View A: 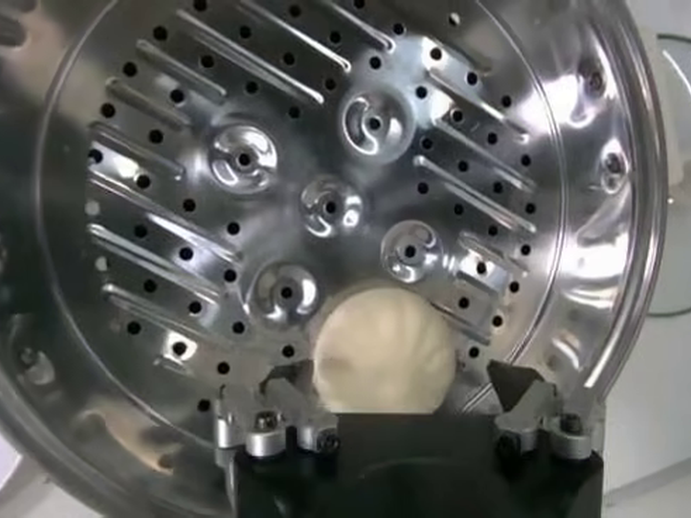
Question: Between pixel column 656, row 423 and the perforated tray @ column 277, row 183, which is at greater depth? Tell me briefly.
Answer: Pixel column 656, row 423.

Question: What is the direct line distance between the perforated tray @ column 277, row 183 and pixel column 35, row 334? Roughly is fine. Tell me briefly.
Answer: That's roughly 14 centimeters.

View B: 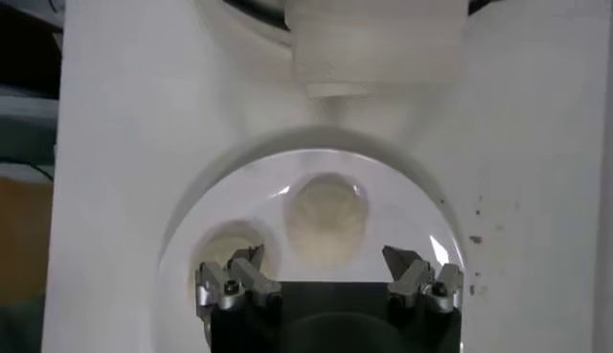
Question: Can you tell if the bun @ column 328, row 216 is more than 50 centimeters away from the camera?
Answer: no

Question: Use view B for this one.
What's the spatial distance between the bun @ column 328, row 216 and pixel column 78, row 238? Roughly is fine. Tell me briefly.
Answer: Straight line: 24 centimeters.

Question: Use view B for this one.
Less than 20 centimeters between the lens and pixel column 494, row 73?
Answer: no

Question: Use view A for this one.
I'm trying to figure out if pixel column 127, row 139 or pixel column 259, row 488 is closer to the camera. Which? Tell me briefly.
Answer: Pixel column 259, row 488, by the look of it.

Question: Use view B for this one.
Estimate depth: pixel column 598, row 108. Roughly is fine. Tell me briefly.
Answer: Around 35 centimeters.

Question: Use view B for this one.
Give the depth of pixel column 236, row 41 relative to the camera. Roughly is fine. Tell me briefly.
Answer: I'd say 32 centimeters.

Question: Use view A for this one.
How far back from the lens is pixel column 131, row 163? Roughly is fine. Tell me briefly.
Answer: It's roughly 24 centimeters from the lens.

